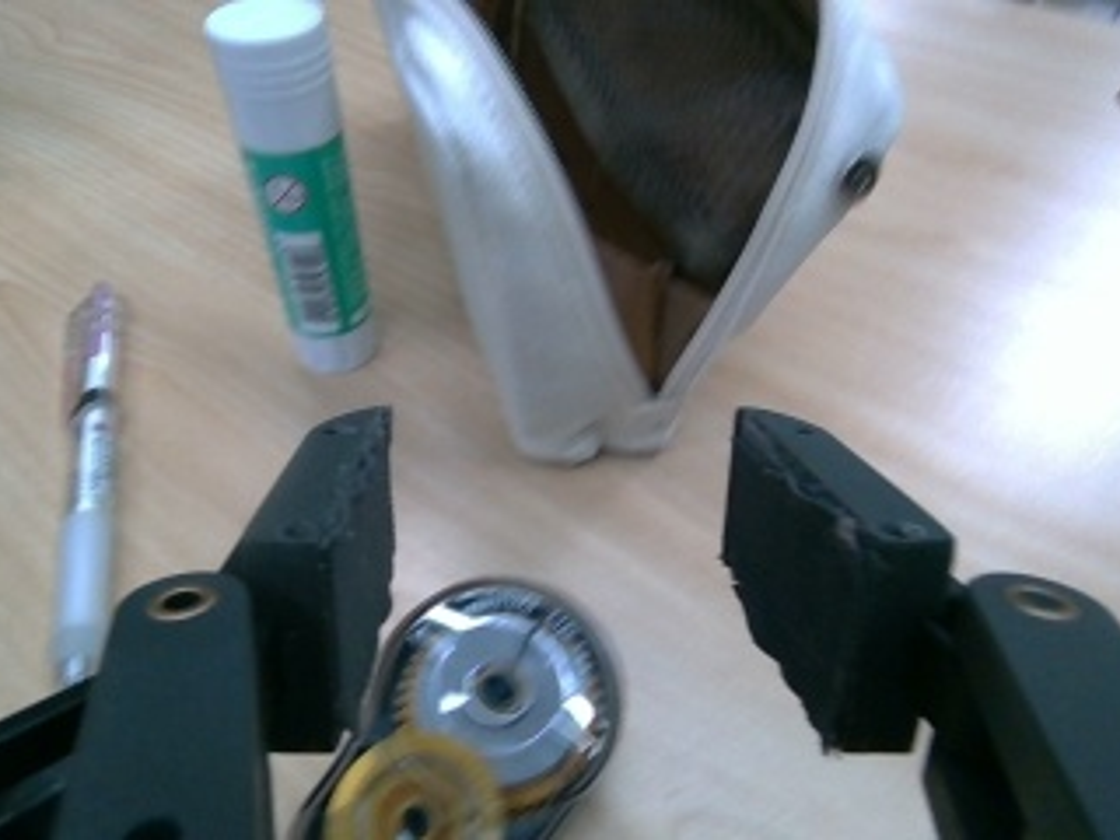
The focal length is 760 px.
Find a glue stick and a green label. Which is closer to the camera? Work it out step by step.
Glue stick: at (267, 33), depth: about 15.7 cm
Green label: at (302, 183), depth: about 17.8 cm
Depths: 15.7 < 17.8
Answer: glue stick
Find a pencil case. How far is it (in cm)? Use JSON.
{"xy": [656, 134], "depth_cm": 19.0}
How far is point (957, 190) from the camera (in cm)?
28.6
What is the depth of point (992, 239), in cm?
26.4
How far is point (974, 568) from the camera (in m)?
0.178
